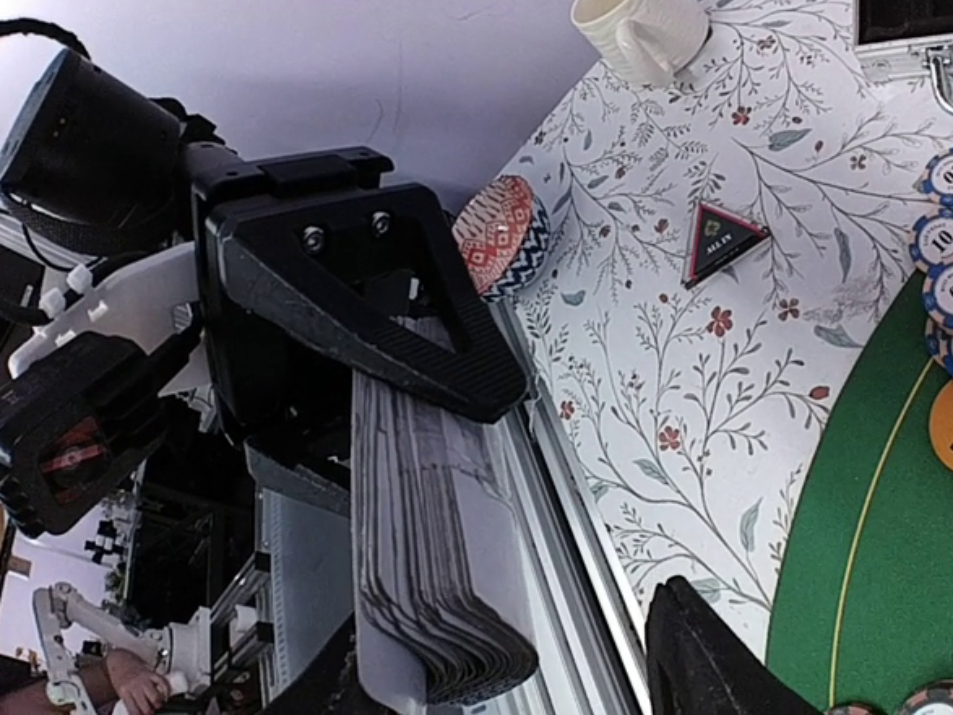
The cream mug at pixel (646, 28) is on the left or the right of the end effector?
right
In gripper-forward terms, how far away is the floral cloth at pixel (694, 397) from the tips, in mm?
206
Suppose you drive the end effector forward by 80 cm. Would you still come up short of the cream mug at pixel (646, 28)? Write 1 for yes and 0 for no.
0
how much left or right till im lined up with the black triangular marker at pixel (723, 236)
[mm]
129 to the right
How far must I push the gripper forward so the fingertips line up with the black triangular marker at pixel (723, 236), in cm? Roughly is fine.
27
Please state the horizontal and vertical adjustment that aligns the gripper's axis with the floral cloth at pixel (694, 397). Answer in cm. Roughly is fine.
10 to the right; 9 down
